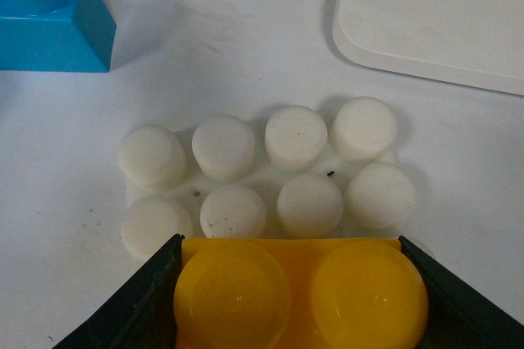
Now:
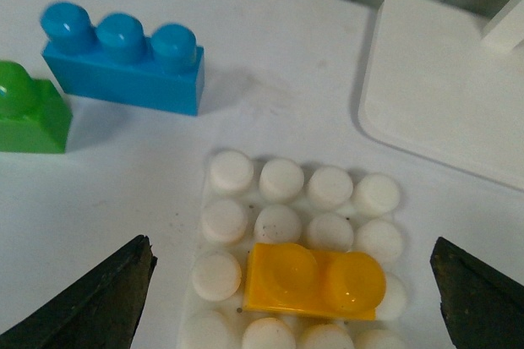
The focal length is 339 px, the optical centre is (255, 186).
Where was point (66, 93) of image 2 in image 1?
out of view
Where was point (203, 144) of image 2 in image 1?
[120, 109]
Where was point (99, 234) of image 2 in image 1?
out of view
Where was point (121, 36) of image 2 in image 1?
out of view
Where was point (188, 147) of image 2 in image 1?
[101, 116]
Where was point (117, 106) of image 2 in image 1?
[0, 74]
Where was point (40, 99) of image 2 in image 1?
out of view
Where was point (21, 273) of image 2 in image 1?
out of view
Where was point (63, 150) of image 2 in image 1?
out of view
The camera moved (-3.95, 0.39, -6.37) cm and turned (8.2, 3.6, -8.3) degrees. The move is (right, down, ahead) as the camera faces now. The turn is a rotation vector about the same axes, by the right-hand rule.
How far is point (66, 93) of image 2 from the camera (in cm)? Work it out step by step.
In image 1: out of view, so can't triangulate
Estimated depth ≈ 23.6 cm
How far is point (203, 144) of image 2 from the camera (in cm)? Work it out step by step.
In image 1: (120, 109)
Lens distortion: small
Corrected for the turn = (120, 109) rotated by (-8.2, -3.6, 8.3) degrees = (108, 137)
Shift in x = 108 - 203 = -95 px
Pixels from centre = 108 - 255 = -147 px
Depth = (focal length * move right - pixels from centre * move ahead) / shift = (339 * (-3.95) - (-147) * (-6.37)) / (-95) = (-1339.05 - 936.39) / (-95) = -2275.44 / (-95) = 24.0 cm
